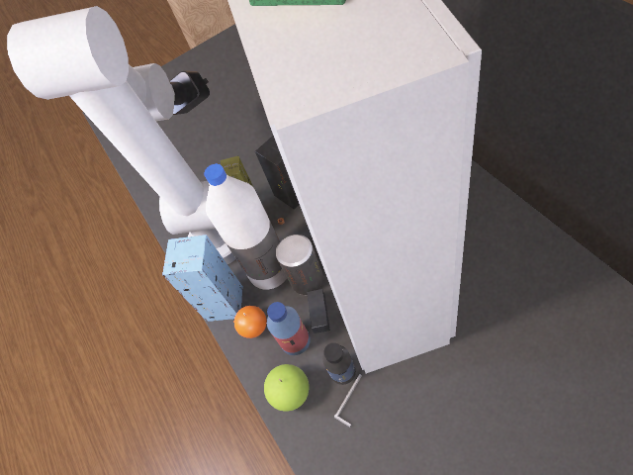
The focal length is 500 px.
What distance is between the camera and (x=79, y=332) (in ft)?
6.203

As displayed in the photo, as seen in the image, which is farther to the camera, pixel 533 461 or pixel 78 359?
pixel 78 359

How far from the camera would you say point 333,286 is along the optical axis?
59.1cm

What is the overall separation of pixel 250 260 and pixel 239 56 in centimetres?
75.8

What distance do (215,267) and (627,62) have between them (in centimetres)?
70.4

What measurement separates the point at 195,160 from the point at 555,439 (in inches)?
37.13

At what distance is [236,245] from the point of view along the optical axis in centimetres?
85.8

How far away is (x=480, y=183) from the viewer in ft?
3.375

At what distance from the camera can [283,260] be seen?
0.876 meters

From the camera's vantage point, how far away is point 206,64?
56.03 inches

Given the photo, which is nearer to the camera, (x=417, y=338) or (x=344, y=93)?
(x=344, y=93)

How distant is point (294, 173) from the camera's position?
41.9 centimetres

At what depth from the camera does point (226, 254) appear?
3.335 feet

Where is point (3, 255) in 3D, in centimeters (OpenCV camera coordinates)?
(-135.5, 7.9, 217.7)

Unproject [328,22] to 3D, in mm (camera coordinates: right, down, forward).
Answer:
(11, -186, 436)

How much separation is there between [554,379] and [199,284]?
0.598m

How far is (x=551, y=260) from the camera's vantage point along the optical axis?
0.910 m

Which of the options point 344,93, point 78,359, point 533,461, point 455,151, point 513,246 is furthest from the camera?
point 78,359

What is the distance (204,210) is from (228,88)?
1.823 ft

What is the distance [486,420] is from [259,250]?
460 mm

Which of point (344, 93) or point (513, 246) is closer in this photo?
point (344, 93)

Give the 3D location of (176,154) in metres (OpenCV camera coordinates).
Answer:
(-0.228, -0.135, 0.821)

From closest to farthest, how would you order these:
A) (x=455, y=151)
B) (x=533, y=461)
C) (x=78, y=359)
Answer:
(x=455, y=151) < (x=533, y=461) < (x=78, y=359)
